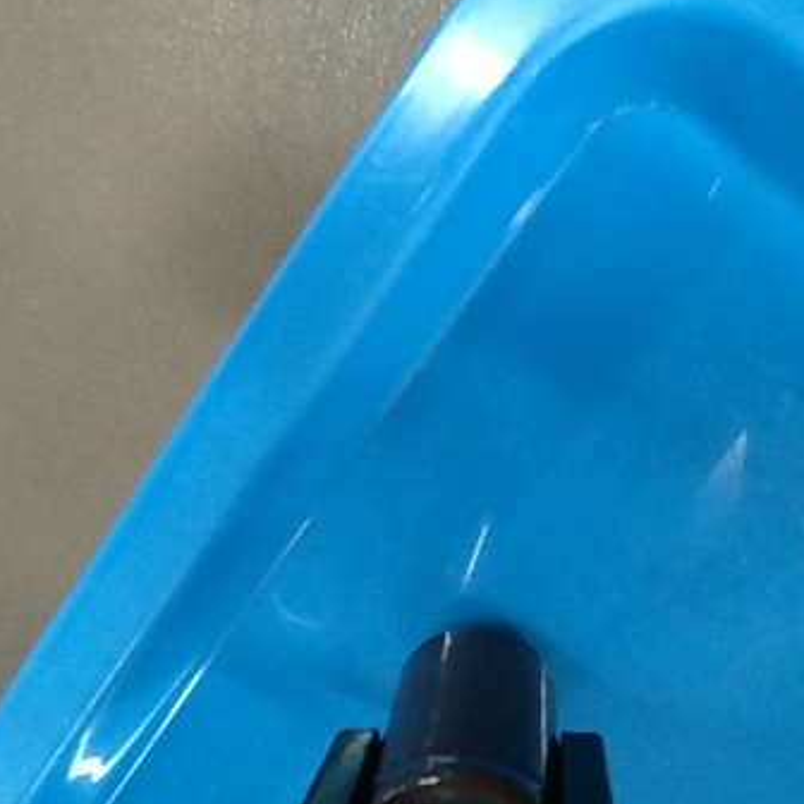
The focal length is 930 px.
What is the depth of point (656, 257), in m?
0.154
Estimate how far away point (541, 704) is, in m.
0.157
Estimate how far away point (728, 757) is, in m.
0.184
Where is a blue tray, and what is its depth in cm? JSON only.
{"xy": [350, 388], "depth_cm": 14.6}
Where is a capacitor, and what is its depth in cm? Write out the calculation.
Location: (463, 783)
Edges: (374, 782), (549, 782)
Size in the image = 549 - 374 = 175 px
True size ≈ 2.5 cm
Distance from the camera = focal length × true size / size in the image = 930 × 2.5 / 175 = 13.3 cm
